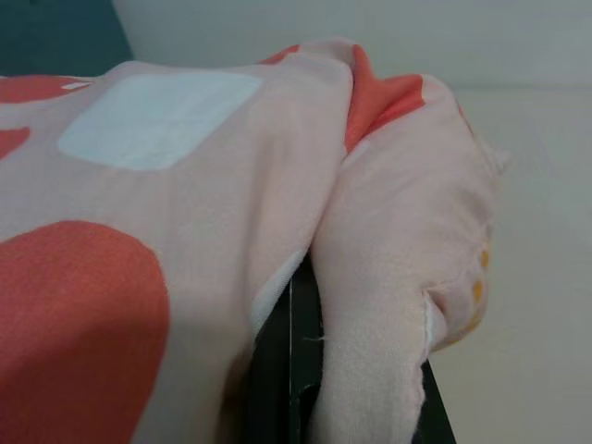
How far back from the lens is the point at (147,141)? About 0.086 metres from the camera.
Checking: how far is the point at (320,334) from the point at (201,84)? roughly 0.082 metres
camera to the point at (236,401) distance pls I'd estimate 0.065 metres.
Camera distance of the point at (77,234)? It's about 0.065 metres away.
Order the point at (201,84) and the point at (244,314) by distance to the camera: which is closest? Pretty sure it's the point at (244,314).
